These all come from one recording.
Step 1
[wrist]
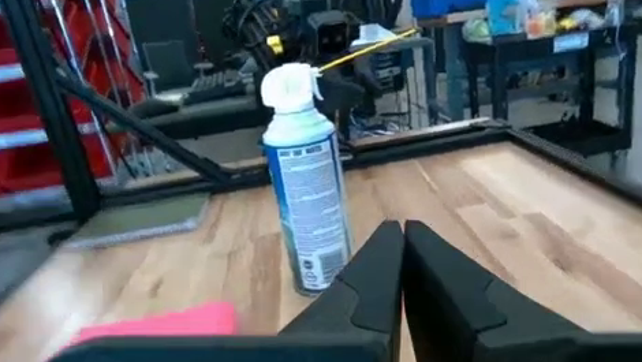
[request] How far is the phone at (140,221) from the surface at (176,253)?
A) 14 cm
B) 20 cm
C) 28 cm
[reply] A)
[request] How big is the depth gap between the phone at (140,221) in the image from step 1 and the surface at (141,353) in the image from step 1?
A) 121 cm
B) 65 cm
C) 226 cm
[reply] B)
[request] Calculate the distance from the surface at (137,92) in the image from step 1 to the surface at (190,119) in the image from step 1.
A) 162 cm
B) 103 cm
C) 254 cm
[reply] C)
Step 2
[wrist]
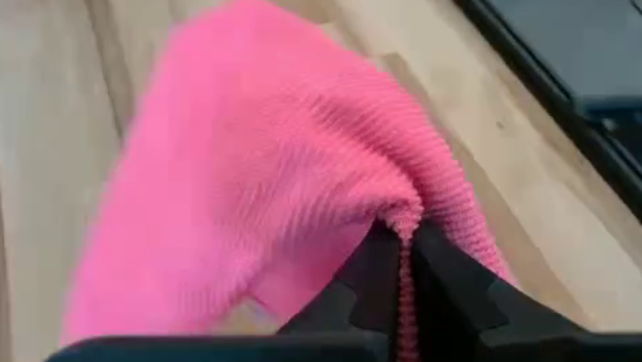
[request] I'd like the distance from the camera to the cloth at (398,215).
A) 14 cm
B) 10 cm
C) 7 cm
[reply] B)
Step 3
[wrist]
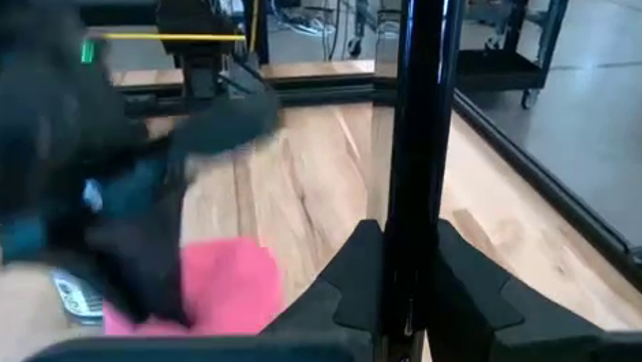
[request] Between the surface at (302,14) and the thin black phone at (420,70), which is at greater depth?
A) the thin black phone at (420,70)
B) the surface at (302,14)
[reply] B)
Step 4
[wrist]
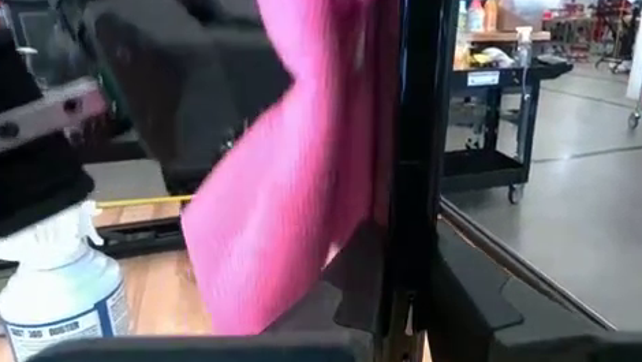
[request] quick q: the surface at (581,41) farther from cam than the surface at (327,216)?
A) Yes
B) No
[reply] A)
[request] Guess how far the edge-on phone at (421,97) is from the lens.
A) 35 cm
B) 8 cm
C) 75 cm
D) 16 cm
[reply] B)
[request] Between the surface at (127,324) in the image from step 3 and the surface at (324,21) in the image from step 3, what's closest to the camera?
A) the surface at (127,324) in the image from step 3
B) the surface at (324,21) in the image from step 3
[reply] A)
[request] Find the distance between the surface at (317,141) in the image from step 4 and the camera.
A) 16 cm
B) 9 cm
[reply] B)
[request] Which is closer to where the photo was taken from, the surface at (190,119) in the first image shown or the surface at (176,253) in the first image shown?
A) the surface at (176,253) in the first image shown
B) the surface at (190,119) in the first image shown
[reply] A)
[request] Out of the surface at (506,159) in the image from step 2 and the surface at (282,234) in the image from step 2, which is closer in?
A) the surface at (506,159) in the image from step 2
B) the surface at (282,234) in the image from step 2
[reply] B)
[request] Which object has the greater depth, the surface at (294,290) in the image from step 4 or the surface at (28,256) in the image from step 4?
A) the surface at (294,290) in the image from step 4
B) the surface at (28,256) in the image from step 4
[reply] B)
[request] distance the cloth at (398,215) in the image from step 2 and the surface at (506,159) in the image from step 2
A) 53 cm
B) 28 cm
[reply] B)
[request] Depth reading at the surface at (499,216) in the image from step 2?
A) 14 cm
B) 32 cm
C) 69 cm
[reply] B)
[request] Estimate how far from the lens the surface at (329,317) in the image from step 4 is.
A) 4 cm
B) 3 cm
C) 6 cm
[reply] C)
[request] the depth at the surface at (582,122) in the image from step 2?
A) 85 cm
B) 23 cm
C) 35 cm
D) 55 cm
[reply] C)
